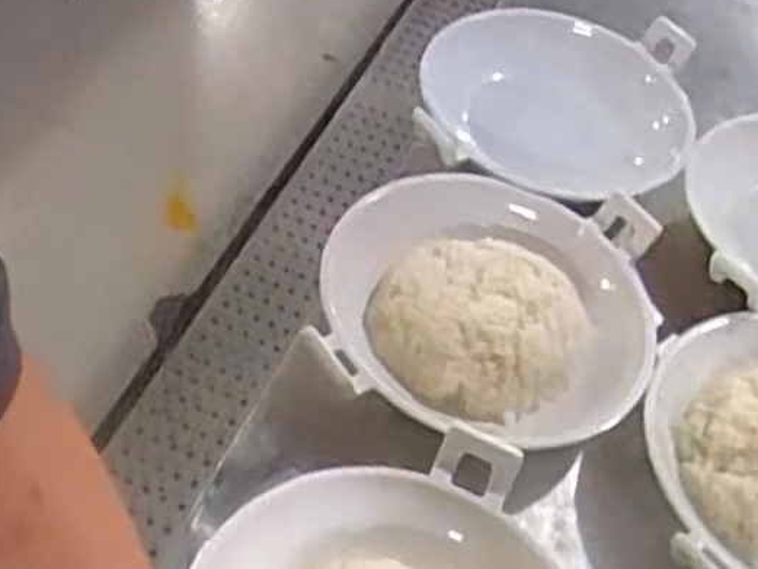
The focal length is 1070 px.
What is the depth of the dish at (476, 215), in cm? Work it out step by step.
Edge pixels: (303, 333), (657, 333)
Real span ≈ 27.5 cm
Span in pixels = 657 − 303 = 354 px
Depth = focal length × real span / span in pixels = 1070 × 27.5 / 354 = 83.1 cm
